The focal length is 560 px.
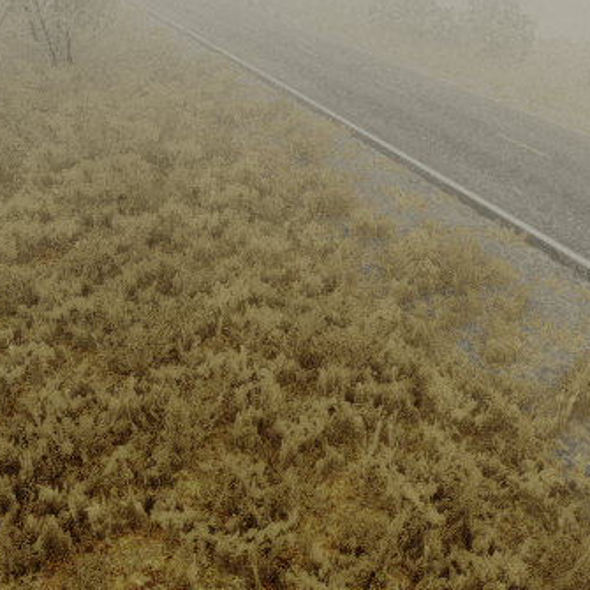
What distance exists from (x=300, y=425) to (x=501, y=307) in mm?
3762

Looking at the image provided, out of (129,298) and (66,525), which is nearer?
(66,525)

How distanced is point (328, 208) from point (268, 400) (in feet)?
15.3

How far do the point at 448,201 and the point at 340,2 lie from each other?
31175 mm

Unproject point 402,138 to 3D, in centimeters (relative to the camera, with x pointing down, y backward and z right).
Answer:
(-400, -1370, 273)

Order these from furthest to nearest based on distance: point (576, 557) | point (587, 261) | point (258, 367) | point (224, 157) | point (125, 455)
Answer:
point (224, 157) → point (587, 261) → point (258, 367) → point (125, 455) → point (576, 557)

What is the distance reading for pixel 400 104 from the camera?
1630 centimetres

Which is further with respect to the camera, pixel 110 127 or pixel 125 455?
pixel 110 127

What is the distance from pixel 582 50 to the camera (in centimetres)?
2794

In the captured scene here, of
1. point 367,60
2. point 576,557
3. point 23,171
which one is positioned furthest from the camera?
point 367,60

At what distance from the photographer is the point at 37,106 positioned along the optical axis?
1320cm

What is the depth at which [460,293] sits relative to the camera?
827 cm

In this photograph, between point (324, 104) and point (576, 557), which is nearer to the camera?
point (576, 557)

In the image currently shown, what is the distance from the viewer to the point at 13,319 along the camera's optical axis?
22.5 ft

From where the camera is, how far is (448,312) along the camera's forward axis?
7492 millimetres

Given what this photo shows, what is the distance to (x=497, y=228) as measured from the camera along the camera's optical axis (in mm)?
10235

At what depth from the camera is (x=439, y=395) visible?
6.08 m

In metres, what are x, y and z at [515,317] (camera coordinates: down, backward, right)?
(0.26, -7.80, 3.03)

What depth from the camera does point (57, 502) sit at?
508cm

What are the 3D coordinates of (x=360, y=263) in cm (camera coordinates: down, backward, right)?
(-55, -881, 103)

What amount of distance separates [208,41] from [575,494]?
21995 mm

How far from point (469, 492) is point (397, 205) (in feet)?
20.3

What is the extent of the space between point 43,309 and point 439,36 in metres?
26.8
